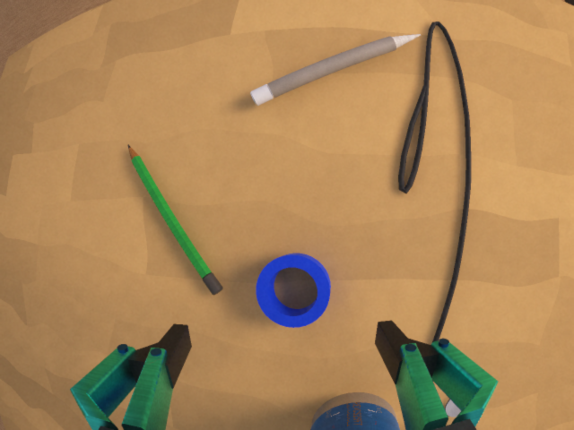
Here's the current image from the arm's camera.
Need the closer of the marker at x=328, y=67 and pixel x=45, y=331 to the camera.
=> Going with the marker at x=328, y=67.
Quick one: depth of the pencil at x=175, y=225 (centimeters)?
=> It's 21.0 cm away.
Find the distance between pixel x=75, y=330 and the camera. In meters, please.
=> Around 0.235 m.
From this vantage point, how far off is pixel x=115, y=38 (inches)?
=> It's about 9.9 in away.
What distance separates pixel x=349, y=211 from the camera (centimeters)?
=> Approximately 19.8 cm.
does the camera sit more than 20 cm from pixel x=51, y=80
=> Yes
